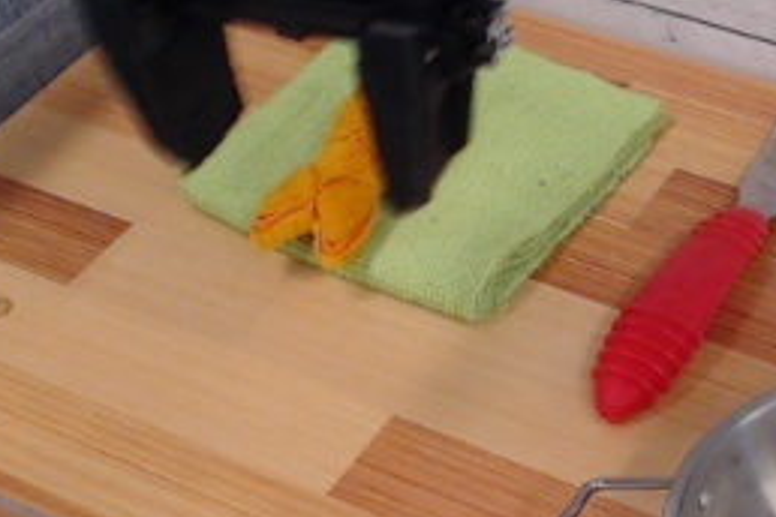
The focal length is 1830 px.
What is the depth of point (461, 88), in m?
0.397
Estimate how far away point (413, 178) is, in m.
0.389
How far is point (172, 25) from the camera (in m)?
0.395
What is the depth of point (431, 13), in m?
0.360
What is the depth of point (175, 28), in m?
0.396
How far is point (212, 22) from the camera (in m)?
0.410
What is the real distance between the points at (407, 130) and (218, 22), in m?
0.064
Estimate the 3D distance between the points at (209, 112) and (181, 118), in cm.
1.1
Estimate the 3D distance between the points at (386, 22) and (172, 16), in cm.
6.1
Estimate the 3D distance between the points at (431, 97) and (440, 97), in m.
0.003
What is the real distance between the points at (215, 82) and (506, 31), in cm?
8.2
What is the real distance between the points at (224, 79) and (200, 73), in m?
0.011
